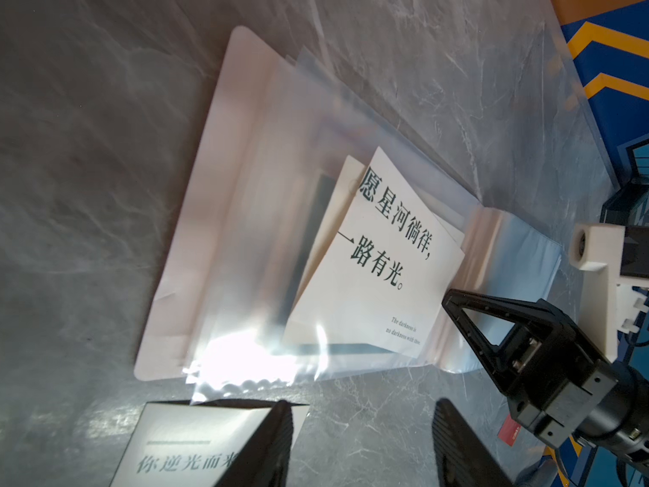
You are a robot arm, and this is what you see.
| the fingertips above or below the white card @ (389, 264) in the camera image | below |
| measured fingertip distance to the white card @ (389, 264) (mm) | 95 |
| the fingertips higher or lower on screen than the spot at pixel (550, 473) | higher |
